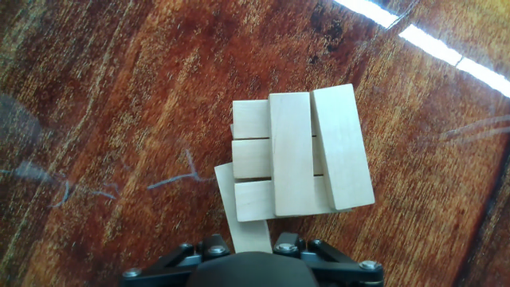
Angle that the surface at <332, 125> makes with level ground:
3°
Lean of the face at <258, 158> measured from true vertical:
89°
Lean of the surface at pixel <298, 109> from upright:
87°
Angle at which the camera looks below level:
86°
